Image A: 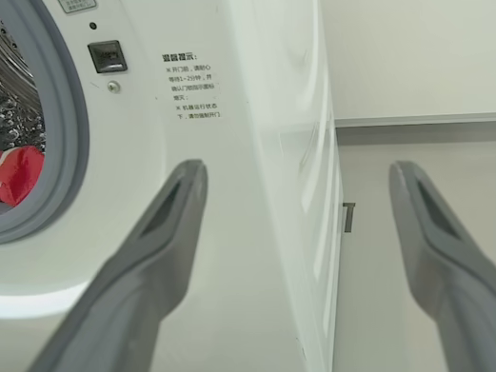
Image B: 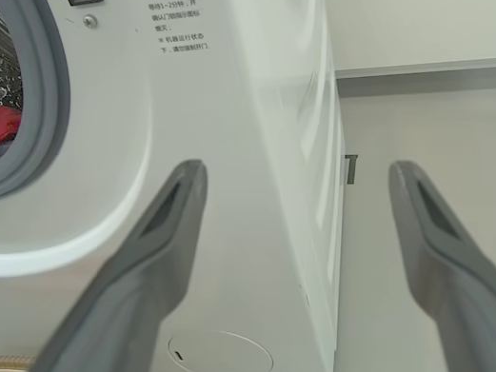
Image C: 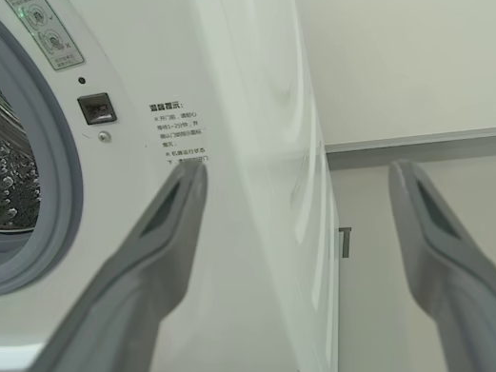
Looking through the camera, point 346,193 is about 0.940 metres away.
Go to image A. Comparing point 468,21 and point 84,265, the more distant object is point 468,21.
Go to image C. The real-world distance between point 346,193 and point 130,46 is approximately 0.730 metres.
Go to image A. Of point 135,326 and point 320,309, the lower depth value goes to point 135,326.
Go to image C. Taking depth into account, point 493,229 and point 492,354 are 0.801 metres apart.
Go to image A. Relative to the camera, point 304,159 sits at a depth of 0.454 metres.
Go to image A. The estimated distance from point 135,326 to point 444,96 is 0.912 metres.
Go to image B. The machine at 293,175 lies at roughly 0.358 metres from the camera.
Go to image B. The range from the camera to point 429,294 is 0.083 metres.
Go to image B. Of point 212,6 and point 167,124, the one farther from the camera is point 167,124.
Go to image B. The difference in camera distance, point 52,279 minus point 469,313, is 0.366 metres.
